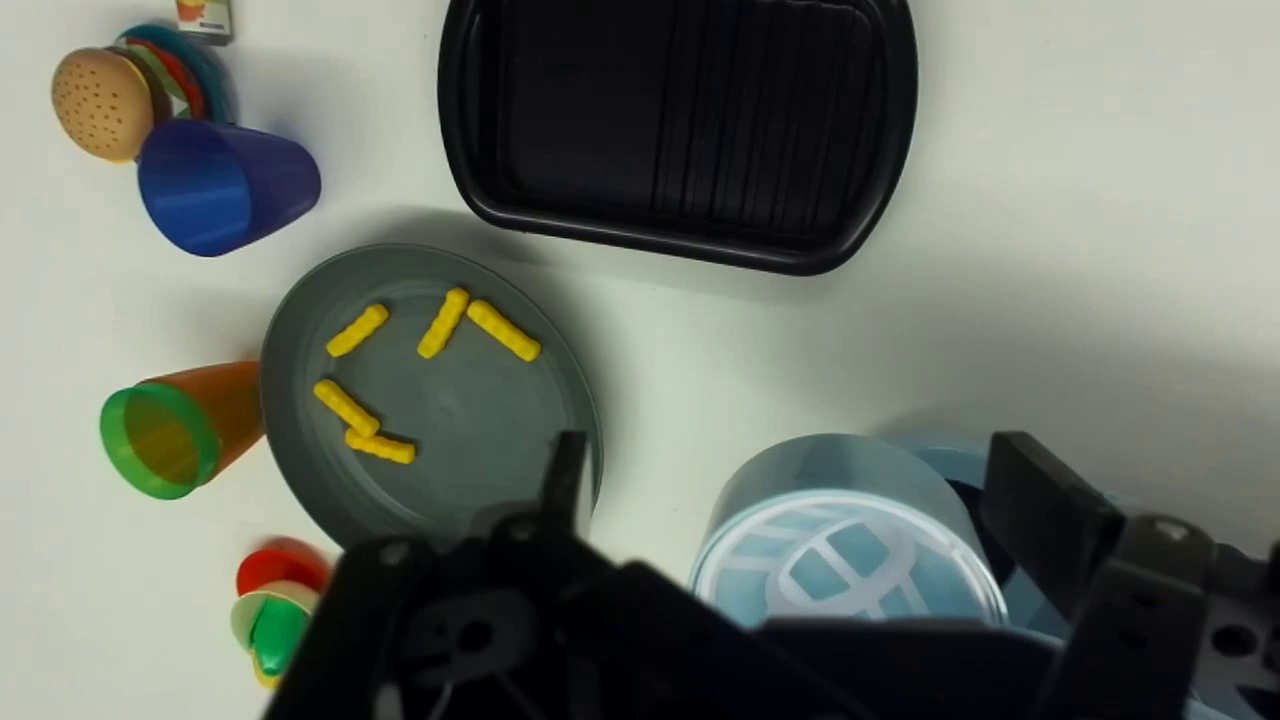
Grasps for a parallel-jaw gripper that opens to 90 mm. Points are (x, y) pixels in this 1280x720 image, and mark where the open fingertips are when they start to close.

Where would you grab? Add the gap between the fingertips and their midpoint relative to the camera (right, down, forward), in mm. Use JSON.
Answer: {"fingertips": [[211, 110], [250, 256]], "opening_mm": 90, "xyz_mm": [-258, -110, 460]}

